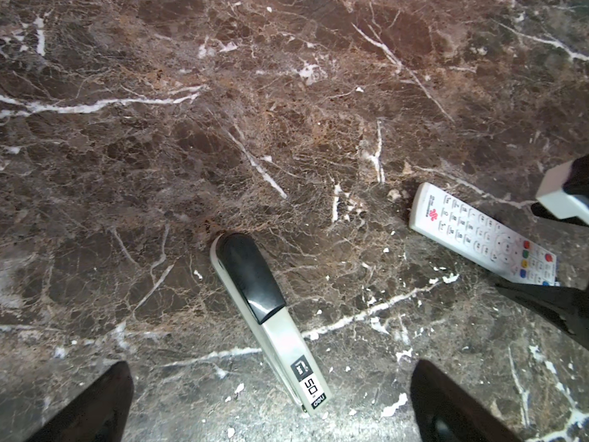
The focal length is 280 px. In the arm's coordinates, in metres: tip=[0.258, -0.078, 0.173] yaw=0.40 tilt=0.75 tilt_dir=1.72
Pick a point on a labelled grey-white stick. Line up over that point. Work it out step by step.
Labelled grey-white stick: pixel (267, 315)
Going straight down, the gripper lands at: (224, 326)
Gap right in the picture ≈ 0.026 m
Gap up in the picture ≈ 0.011 m
Picture right, in the arm's axes = (cos(yaw), sin(yaw)) = (cos(0.40), sin(0.40)) = (0.921, 0.389)
Picture up, in the arm's axes = (-sin(yaw), cos(yaw)) = (-0.389, 0.921)
Move = gap right × picture right + gap up × picture up = 0.026 × (0.921, 0.389) + 0.011 × (-0.389, 0.921) = (0.020, 0.020) m
Goal = tip + move = (0.258, -0.078) + (0.020, 0.020) = (0.278, -0.058) m
Distance to move = √(0.020² + 0.020²) = 0.028 m
Lined up already (within 0.02 m)? 0.028 ≥ 0.02, so no
